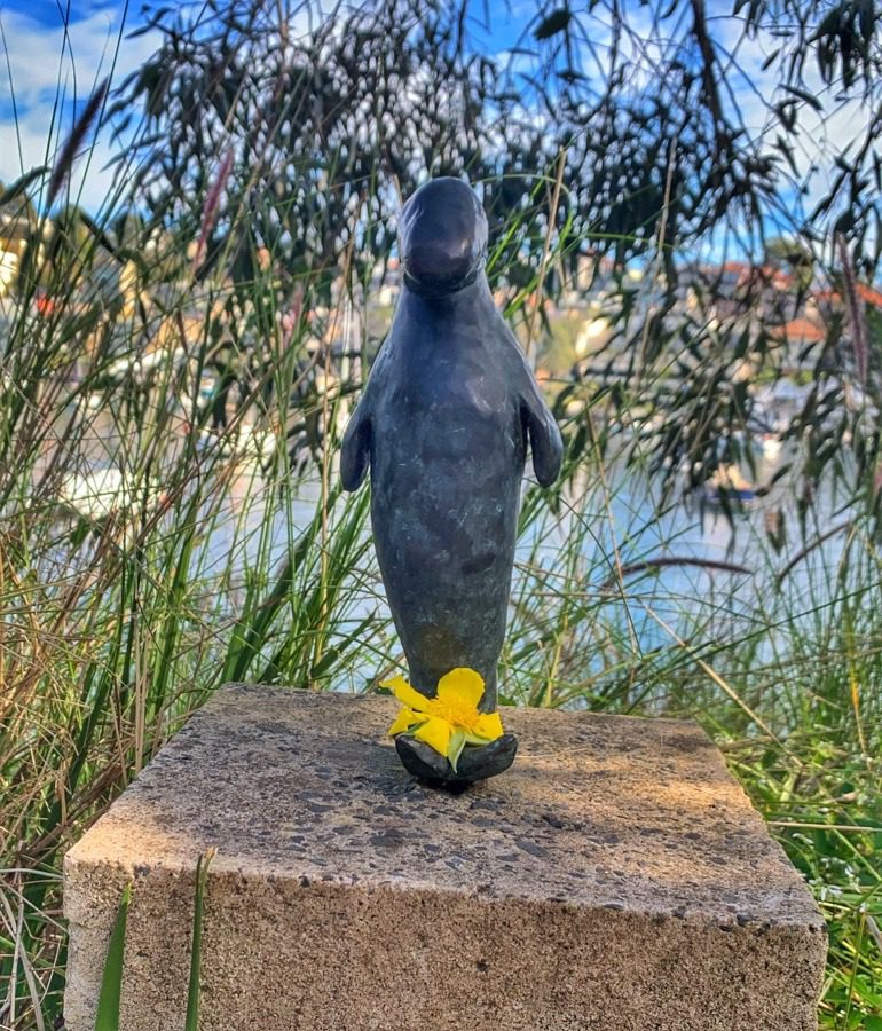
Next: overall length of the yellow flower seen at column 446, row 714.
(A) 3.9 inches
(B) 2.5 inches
(B) 2.5 inches
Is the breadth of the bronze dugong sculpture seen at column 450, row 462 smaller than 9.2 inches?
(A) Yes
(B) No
(A) Yes
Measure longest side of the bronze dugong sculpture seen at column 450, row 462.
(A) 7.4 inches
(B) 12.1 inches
(B) 12.1 inches
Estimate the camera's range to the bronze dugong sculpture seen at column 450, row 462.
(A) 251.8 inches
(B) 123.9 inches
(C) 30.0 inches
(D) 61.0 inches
(C) 30.0 inches
